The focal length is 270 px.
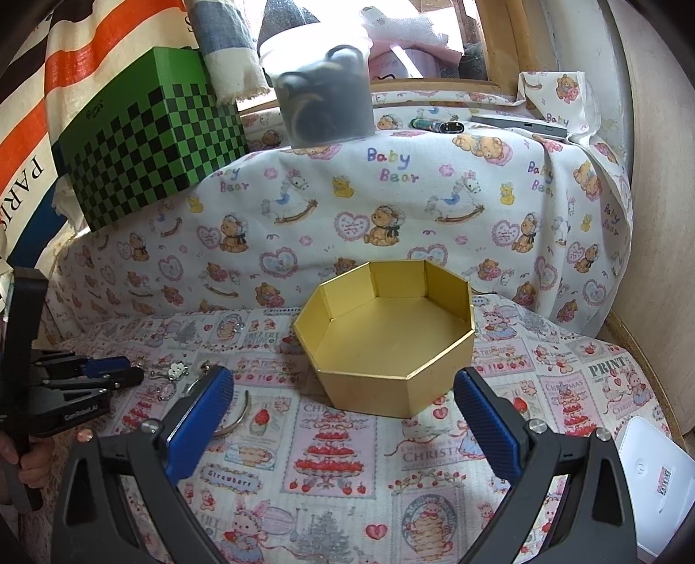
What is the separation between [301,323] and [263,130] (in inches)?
9.01

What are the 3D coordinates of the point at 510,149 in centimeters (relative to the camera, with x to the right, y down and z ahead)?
(12.4, -10.2, 16.1)

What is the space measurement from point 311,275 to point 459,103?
251 mm

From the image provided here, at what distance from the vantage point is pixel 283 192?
203mm

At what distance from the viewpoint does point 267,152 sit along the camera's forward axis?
19.4 cm

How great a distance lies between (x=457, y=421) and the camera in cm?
13.4

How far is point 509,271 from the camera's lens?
222 millimetres

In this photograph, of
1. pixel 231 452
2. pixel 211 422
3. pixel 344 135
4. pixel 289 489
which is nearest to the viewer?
pixel 211 422

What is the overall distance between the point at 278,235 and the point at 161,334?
0.19 m

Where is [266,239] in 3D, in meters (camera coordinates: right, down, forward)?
(-0.070, -0.038, 0.226)

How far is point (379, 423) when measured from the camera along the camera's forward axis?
148 millimetres

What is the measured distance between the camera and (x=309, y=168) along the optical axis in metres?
0.19

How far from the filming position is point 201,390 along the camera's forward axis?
8.2 centimetres

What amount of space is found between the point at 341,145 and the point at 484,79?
28.6cm

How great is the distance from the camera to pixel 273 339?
22.7 centimetres

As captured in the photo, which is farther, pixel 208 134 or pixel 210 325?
pixel 210 325

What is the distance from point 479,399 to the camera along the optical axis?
0.08 meters

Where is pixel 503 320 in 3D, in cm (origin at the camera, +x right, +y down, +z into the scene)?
(13.6, 3.3, 20.6)

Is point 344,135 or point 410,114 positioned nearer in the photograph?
point 344,135

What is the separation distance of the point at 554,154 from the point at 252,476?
0.31 m

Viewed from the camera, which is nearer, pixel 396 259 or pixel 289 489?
pixel 289 489

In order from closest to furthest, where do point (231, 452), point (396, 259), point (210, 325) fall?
point (231, 452), point (396, 259), point (210, 325)

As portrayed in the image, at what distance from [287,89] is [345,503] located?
28.0 cm
